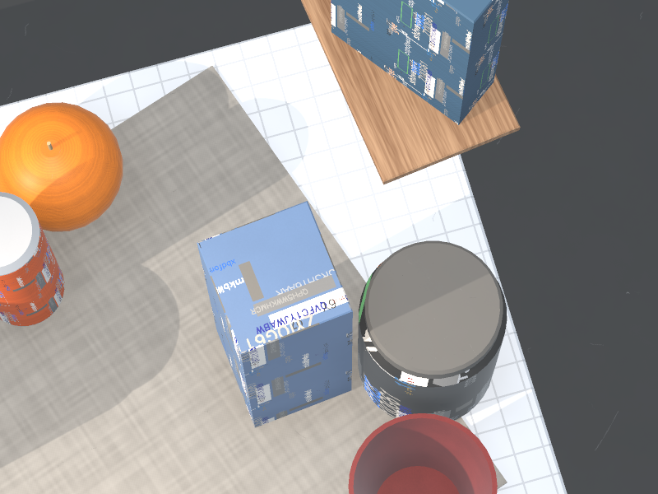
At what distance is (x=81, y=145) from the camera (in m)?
1.43

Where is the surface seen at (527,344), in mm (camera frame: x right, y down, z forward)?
(213, 105, 2416)

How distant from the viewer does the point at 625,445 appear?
2.38 meters

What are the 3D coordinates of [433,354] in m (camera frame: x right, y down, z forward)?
(0.062, 0.063, 1.326)

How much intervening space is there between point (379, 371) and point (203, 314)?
0.17 meters

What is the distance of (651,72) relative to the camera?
2500 millimetres

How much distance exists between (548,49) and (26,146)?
3.839ft

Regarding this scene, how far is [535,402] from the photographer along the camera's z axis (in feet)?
4.81

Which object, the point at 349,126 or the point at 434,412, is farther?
the point at 349,126

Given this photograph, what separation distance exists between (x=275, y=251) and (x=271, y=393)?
140 millimetres

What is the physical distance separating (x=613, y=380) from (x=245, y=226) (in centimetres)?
119.0

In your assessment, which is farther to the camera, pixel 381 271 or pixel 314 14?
pixel 314 14

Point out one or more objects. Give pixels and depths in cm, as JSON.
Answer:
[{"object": "box", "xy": [280, 313], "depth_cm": 126.4}]

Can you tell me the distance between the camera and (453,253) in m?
1.34

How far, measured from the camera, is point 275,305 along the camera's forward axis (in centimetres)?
126.5

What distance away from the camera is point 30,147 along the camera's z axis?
143.2 centimetres

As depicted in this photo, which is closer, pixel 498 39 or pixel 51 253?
pixel 498 39

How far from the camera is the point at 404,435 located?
1391 millimetres
